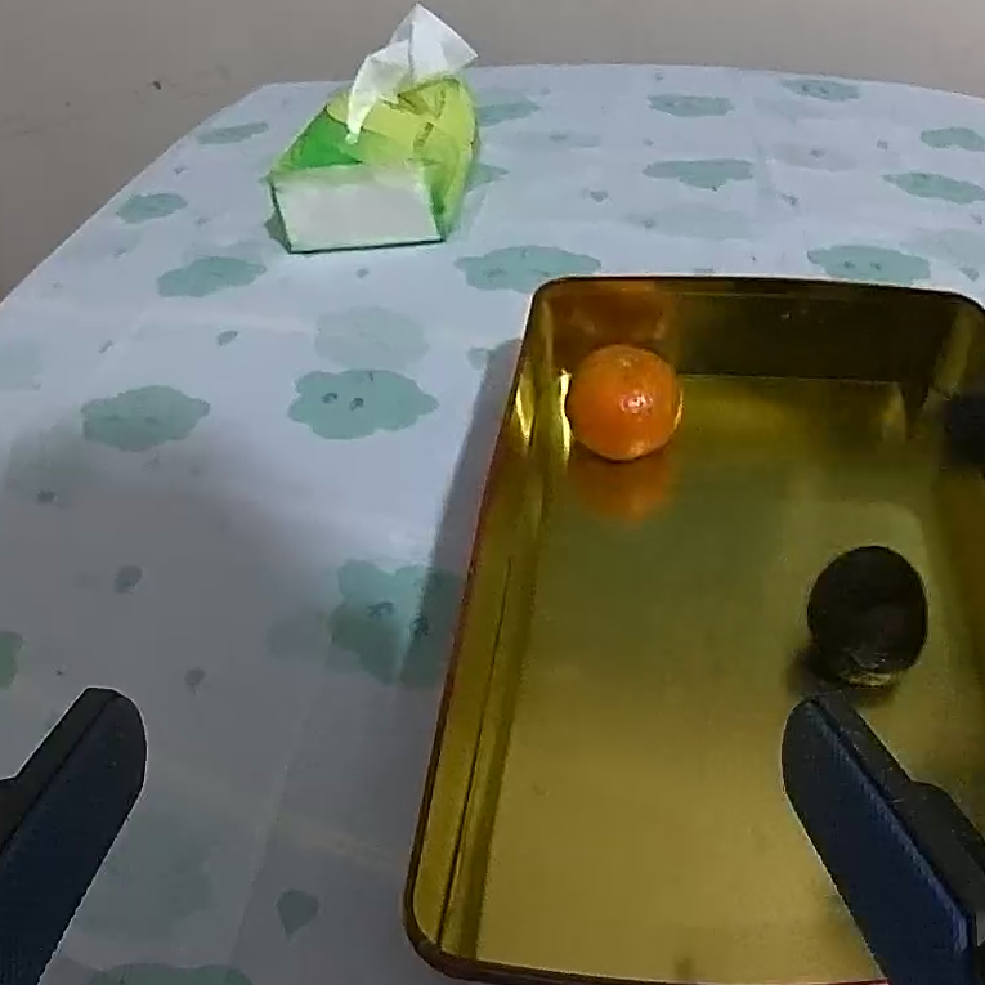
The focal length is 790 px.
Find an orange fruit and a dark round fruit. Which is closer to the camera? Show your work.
Orange fruit: pixel (625, 390), depth ≈ 26.9 cm
Dark round fruit: pixel (868, 605), depth ≈ 19.9 cm
Depths: 19.9 < 26.9
Closer: dark round fruit
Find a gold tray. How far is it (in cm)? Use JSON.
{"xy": [610, 837], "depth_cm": 18.9}
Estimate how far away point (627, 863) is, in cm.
18.3
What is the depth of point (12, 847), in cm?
6.8
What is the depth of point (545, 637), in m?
0.236
